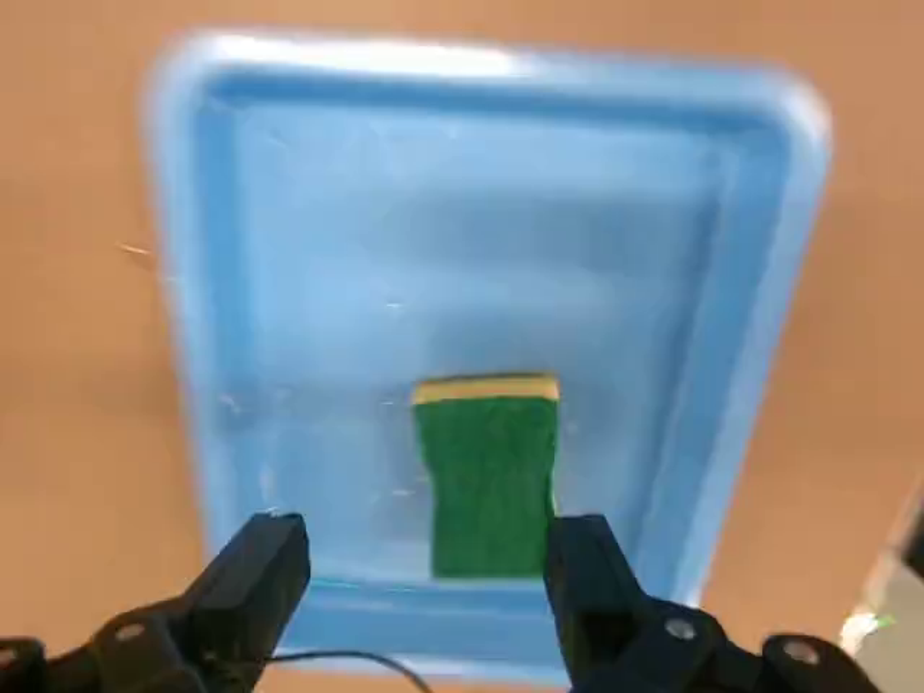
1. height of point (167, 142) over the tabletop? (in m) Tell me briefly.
Point (167, 142) is 0.031m above the tabletop.
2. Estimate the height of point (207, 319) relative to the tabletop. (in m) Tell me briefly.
Measured up from the tabletop, point (207, 319) is at 0.028m.
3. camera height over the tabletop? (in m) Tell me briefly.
The camera is 0.262m above the tabletop.
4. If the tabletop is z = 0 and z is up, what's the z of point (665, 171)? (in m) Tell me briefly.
Measured up from the tabletop, point (665, 171) is at 0.000m.
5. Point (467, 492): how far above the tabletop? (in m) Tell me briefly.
Relative to the tabletop, the height of point (467, 492) is 0.032m.
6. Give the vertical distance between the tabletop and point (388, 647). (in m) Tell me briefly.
Measured up from the tabletop, point (388, 647) is at 0.024m.
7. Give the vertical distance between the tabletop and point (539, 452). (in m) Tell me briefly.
Measured up from the tabletop, point (539, 452) is at 0.032m.
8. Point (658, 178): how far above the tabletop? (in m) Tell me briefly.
Point (658, 178) is 0.000m above the tabletop.
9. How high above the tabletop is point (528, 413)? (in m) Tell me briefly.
Point (528, 413) is 0.031m above the tabletop.
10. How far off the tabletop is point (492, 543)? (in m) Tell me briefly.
Point (492, 543) is 0.035m above the tabletop.
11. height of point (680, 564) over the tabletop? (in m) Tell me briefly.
Point (680, 564) is 0.024m above the tabletop.
